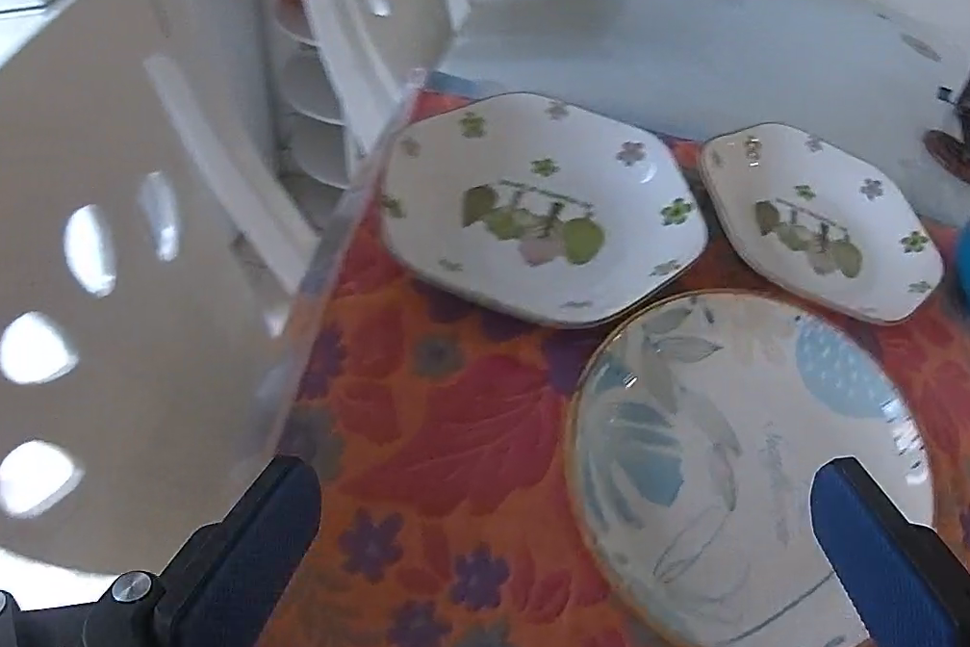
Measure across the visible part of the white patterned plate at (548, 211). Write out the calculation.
Actual span ≈ 18.6 cm
Opposite edges: (393, 159), (693, 261)
Span in pixels = sqrt((693 - 393)^2 + (261 - 159)^2) = 317 px
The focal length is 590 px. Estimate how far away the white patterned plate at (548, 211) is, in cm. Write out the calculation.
Distance from the camera = focal length * actual span / span in pixels = 590 * 18.6 / 317 = 34.6 cm
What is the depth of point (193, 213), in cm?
32.7
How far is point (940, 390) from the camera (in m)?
0.34
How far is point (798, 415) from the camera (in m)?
0.30
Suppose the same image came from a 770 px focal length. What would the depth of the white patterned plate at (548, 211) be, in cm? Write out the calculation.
Distance from the camera = focal length * actual span / span in pixels = 770 * 18.6 / 317 = 45.2 cm
